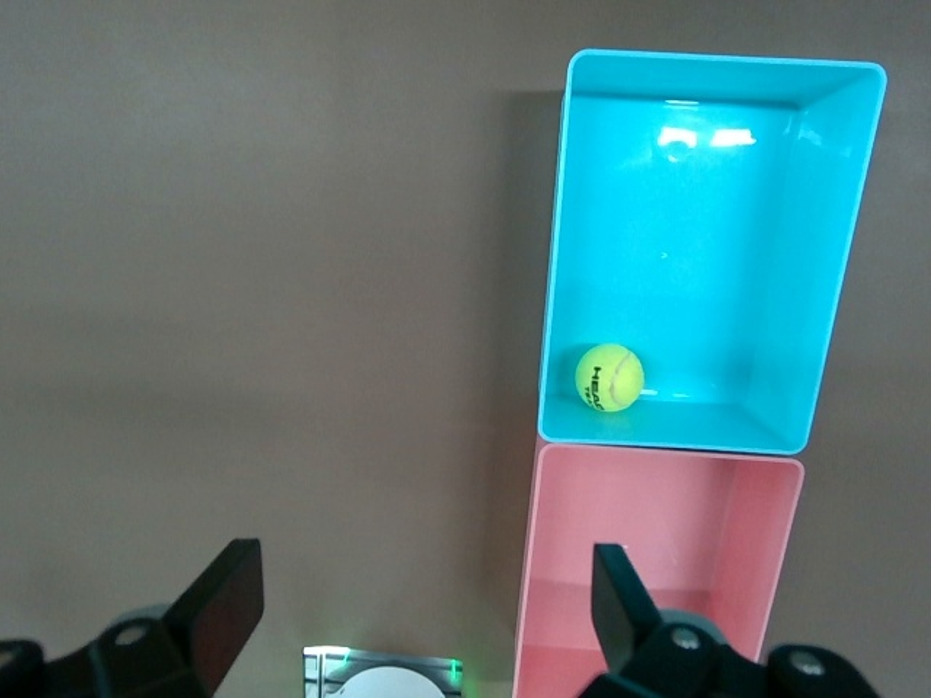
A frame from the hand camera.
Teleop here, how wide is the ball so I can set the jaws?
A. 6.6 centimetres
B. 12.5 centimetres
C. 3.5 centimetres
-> A
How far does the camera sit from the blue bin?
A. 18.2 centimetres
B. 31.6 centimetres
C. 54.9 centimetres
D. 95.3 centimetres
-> C
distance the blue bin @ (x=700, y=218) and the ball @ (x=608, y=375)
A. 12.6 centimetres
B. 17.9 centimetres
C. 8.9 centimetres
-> B
